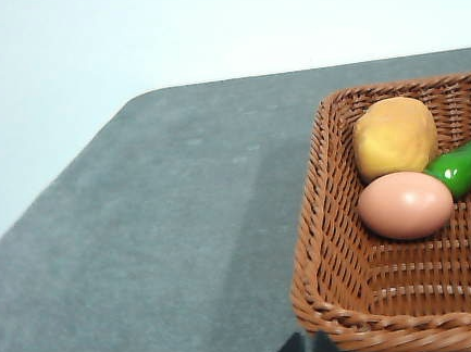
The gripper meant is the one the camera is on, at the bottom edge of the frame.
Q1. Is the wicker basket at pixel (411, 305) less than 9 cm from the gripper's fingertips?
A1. no

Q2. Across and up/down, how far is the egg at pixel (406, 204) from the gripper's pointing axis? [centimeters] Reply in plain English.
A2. To line the gripper up with the egg at pixel (406, 204) in its own frame, it should move 5.8 cm right and 2.2 cm down.

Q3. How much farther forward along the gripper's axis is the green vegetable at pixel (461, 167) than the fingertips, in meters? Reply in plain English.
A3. The green vegetable at pixel (461, 167) lies ahead of the gripper tips, along the gripper axis, by 0.231 m.

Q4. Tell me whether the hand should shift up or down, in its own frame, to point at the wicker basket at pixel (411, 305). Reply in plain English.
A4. For pointing at the wicker basket at pixel (411, 305), the required vertical shift in the gripper's frame is down.

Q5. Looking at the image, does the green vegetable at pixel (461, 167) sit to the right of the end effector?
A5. yes

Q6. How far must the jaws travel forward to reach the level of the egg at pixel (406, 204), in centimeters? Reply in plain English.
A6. The egg at pixel (406, 204) lies ahead of the gripper tips, along the gripper axis, by 18.3 cm.

